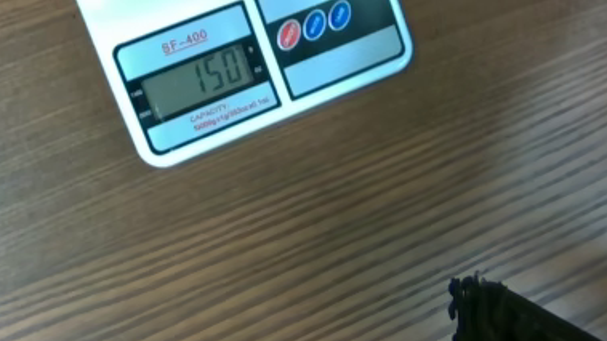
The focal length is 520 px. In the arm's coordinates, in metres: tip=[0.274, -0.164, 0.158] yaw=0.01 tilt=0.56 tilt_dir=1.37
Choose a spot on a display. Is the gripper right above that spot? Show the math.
Display: at (199, 84)
Where the gripper would land: (180, 217)
Offset right in the image ≈ 0.007 m
Offset up in the image ≈ 0.065 m
Image right, in the arm's axes = (cos(yaw), sin(yaw)) = (cos(0.01), sin(0.01)) = (1.000, 0.010)
Image up, in the arm's axes = (-sin(yaw), cos(yaw)) = (-0.010, 1.000)
Move = offset right × image right + offset up × image up = 0.007 × (1.000, 0.010) + 0.065 × (-0.010, 1.000) = (0.006, 0.065) m
New position = tip + move = (0.274, -0.164) + (0.006, 0.065) = (0.280, -0.099) m
Length of the move = √(0.006² + 0.065²) = 0.065 m
Lined up (within 0.02 m)? 0.065 ≥ 0.02, so no
